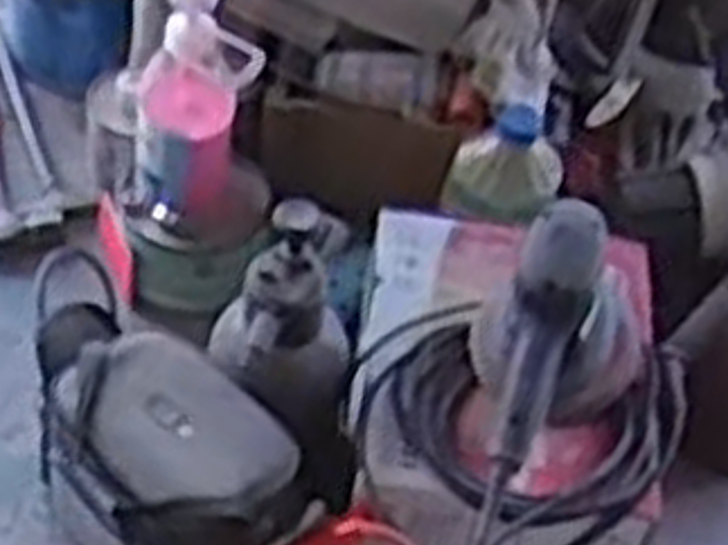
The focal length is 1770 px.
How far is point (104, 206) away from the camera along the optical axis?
5.780 feet

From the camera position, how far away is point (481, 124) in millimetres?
1694

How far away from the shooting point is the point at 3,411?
1.675m

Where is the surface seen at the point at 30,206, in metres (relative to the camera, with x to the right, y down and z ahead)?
(-0.347, -0.070, 1.821)

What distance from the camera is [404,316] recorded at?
1.602 m

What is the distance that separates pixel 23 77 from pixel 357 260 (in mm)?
482

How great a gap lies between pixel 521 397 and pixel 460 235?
0.250 m

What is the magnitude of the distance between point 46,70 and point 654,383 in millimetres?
792

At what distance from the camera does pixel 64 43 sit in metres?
1.936

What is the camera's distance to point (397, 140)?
174.8cm

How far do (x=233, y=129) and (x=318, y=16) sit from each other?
0.516 ft

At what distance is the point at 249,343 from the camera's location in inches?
57.64

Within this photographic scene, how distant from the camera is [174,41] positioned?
5.388 ft

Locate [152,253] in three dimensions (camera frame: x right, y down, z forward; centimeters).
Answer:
(-20.9, -1.9, 173.6)

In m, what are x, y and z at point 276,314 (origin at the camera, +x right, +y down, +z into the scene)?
(-0.073, 0.035, 1.469)

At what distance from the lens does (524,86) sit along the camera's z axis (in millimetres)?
1679
